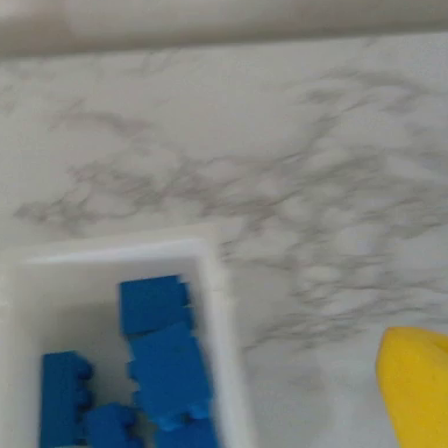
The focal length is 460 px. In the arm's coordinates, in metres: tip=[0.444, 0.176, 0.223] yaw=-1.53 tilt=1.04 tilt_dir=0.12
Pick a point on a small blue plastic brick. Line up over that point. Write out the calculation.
Small blue plastic brick: pixel (64, 396)
Where the gripper would land: (205, 431)
Error right in the image ≈ -0.077 m
Error up in the image ≈ 0.017 m
Image right, in the arm's axes = (cos(yaw), sin(yaw)) = (cos(-1.53), sin(-1.53)) = (0.041, -0.999)
Image up, in the arm's axes = (-sin(yaw), cos(yaw)) = (0.999, 0.041)
Move = error right × image right + error up × image up = -0.077 × (0.041, -0.999) + 0.017 × (0.999, 0.041) = (0.014, 0.078) m
Goal = tip + move = (0.444, 0.176) + (0.014, 0.078) = (0.458, 0.254) m
Distance to move = √(0.014² + 0.078²) = 0.079 m
Lined up before the move (within 0.02 m)? 0.079 ≥ 0.02, so no
